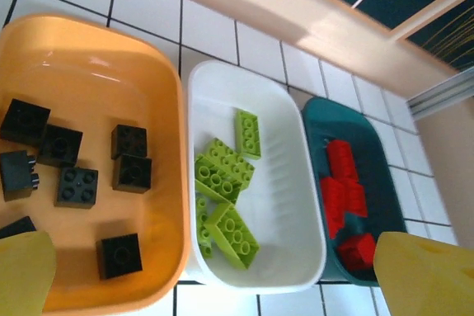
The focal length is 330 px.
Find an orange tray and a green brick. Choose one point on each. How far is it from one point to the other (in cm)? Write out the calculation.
Orange tray: pixel (99, 77), depth ≈ 35.5 cm
Green brick: pixel (225, 225), depth ≈ 32.6 cm
Gap in the image plane ≈ 20.4 cm
Depth gap = 35.5 - 32.6 = 2.9 cm
Distance = √(gap in the image plane² + depth gap²) = √(20.4² + 2.9²) = 20.6 cm
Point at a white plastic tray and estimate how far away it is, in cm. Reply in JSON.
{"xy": [279, 209], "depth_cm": 40.3}
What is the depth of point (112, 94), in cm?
35.7
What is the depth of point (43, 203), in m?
0.28
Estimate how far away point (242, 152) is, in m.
0.41
